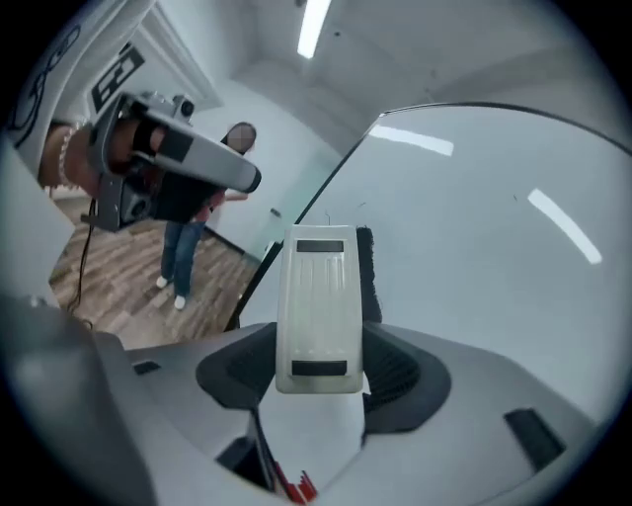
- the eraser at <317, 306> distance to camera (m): 0.09
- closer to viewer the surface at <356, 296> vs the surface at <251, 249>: surface at <356, 296>
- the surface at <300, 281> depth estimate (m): 0.09
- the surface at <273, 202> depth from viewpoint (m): 2.29
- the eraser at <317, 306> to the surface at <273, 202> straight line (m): 2.47
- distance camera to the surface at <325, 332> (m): 0.08
